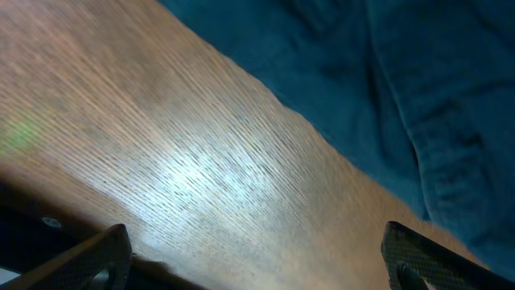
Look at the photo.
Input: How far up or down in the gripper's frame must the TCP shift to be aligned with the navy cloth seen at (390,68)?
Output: 5.3cm up
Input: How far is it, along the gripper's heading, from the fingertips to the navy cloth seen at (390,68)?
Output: 4.3cm
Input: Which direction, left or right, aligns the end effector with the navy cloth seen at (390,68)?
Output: Right
